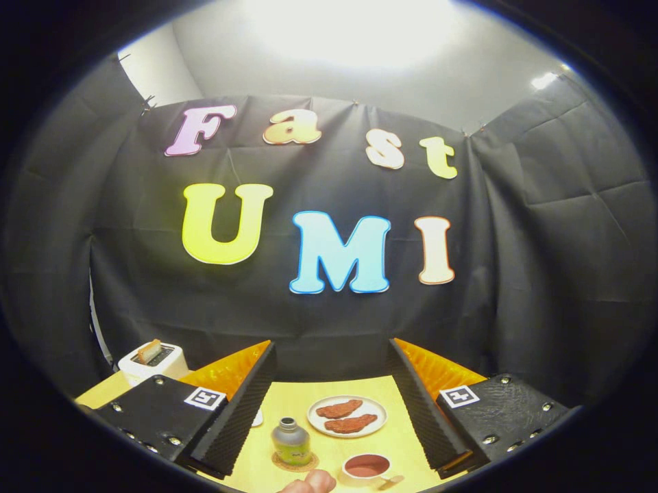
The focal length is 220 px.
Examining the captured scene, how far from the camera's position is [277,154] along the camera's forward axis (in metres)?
0.743

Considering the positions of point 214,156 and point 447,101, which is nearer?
point 214,156

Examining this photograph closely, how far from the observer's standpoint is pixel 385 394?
514 mm

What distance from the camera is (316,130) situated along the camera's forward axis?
2.628ft

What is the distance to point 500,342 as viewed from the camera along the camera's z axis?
0.636m

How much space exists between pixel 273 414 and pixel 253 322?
1.096 feet

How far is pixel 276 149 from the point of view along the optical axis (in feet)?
2.449

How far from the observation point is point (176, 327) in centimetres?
57.3

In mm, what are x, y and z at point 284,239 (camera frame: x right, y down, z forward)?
(-138, -24, 693)

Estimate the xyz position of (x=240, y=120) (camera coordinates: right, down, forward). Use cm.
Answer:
(-36.6, -60.3, 73.6)

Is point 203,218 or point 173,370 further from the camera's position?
point 203,218

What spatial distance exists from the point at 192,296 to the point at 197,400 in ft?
2.215

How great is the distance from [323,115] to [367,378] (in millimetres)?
1231

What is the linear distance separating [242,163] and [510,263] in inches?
44.42

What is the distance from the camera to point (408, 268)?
77.6 cm

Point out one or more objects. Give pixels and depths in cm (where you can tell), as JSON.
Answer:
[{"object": "white toaster", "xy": [153, 361]}, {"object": "white cup", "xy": [366, 467]}, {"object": "small grey-capped bottle", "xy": [290, 441]}, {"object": "yellow table", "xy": [388, 438]}, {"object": "white plate", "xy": [347, 415], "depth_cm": 39.9}]

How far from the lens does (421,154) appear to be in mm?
891

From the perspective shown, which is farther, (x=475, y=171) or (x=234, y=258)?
(x=475, y=171)
